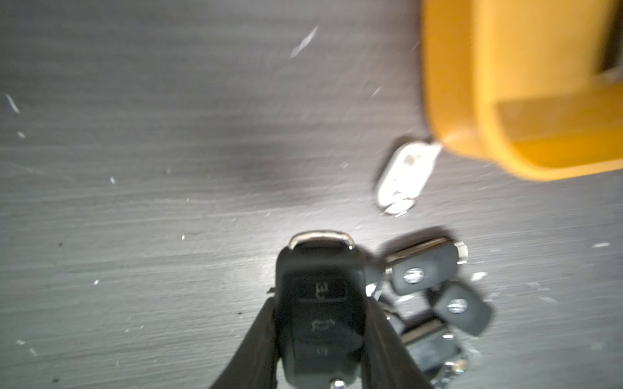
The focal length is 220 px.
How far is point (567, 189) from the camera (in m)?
0.200
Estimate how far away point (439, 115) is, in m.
0.150
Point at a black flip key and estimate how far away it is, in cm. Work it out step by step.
Location: (418, 268)
Edges: (420, 243), (434, 285)
Size in the image = sqrt((434 - 420)^2 + (285 - 243)^2) = 44 px
True size: about 3.4 cm
Distance = focal length * true size / size in the image = 220 * 3.4 / 44 = 17.0 cm
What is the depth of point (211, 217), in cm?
16.2
